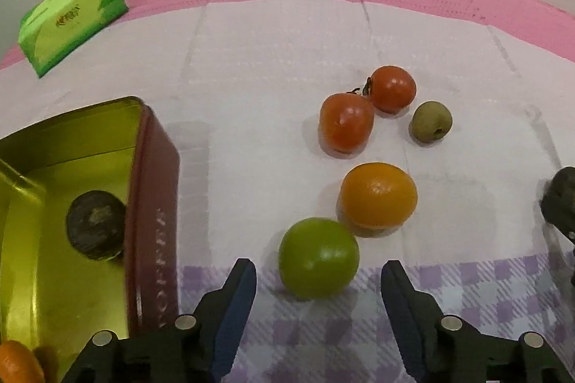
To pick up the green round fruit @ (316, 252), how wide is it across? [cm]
Maybe 3.4 centimetres.
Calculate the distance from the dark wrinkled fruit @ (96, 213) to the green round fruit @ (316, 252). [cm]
approx 11.8 centimetres
